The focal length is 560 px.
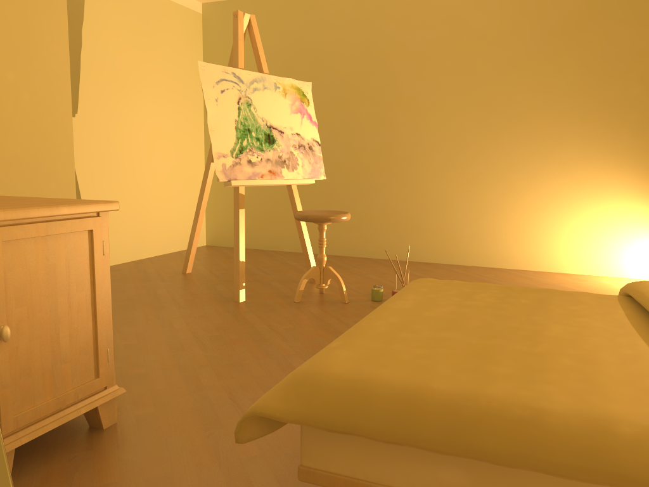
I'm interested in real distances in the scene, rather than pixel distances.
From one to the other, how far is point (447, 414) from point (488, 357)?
0.86 ft

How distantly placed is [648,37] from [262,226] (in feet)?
11.7

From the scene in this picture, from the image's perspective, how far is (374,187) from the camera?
5.06 meters

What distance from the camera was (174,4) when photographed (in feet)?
16.9

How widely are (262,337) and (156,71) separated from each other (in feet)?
10.5

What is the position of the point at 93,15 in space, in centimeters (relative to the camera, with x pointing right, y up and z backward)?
(-176, 173, -428)

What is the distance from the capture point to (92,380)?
5.63 feet

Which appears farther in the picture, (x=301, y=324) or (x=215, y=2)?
(x=215, y=2)

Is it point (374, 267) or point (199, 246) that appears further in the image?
point (199, 246)

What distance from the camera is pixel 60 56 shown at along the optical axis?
2353 mm

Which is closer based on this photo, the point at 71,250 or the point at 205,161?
the point at 71,250

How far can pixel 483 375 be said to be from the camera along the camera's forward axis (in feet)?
3.68

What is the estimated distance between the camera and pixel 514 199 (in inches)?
182

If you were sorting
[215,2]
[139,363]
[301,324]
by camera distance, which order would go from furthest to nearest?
[215,2] > [301,324] > [139,363]

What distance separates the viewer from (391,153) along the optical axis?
16.3 ft

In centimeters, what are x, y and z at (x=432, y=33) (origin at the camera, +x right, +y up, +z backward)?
(90, 176, -471)

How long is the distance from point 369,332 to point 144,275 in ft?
10.5

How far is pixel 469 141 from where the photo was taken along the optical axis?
4.70m

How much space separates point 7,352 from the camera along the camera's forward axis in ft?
4.70

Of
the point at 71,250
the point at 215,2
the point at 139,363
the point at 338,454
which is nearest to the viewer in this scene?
the point at 338,454

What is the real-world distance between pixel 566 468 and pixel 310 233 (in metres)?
4.51

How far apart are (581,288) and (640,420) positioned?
10.8ft

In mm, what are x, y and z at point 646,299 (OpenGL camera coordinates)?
(898, -156, -1566)
